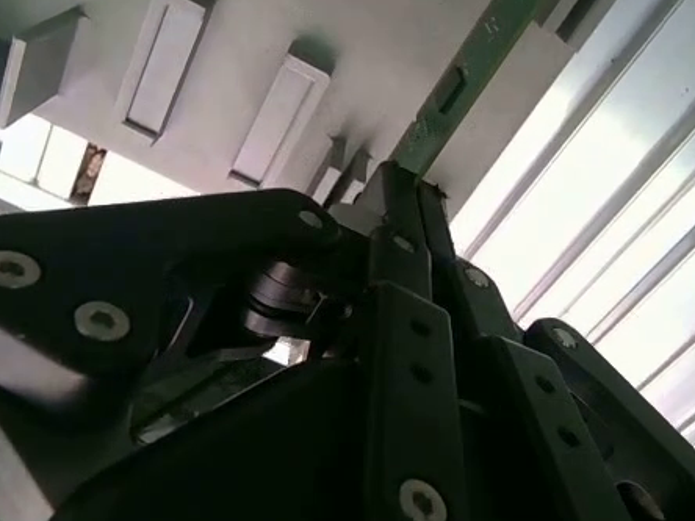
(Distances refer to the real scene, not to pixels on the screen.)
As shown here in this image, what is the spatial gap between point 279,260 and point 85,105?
0.17 metres

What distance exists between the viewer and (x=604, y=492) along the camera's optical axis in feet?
0.26

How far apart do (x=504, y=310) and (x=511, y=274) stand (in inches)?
6.35

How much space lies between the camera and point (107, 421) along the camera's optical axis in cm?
7.4

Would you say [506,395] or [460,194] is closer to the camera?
[506,395]

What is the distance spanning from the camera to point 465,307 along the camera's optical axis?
0.389ft

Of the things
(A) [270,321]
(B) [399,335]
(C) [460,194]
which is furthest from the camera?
(C) [460,194]

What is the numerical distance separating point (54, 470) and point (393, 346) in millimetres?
45

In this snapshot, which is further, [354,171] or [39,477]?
[354,171]

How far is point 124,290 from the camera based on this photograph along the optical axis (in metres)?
0.08

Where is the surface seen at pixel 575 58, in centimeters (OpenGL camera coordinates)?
(8.4, 7.5, -22.4)

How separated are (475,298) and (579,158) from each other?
150 mm

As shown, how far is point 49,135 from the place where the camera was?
257mm

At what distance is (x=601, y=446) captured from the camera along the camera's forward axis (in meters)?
0.11

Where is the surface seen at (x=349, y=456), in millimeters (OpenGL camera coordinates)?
(0, -23, -75)

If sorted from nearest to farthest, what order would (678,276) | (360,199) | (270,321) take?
(270,321) < (360,199) < (678,276)

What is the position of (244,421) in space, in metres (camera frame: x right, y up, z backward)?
(-0.012, -0.019, -0.075)

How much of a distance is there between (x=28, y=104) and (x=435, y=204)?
0.490 feet

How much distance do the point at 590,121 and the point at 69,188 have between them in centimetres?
21.9

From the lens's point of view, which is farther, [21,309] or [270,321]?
[270,321]

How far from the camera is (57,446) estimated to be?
0.07 metres

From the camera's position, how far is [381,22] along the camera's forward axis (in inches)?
8.45

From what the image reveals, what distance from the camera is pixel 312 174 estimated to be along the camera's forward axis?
0.25 metres
